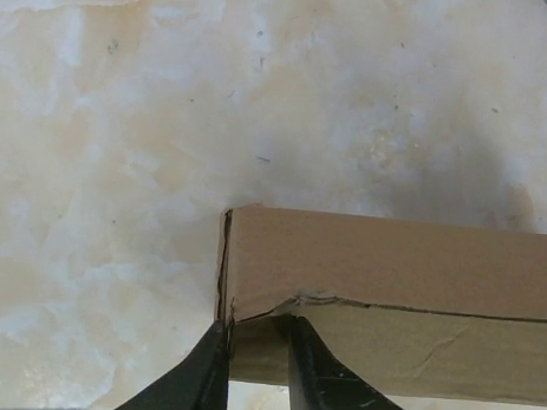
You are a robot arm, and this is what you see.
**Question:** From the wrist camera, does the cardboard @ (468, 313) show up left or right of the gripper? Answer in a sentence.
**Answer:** Relative to the gripper, the cardboard @ (468, 313) is on the right.

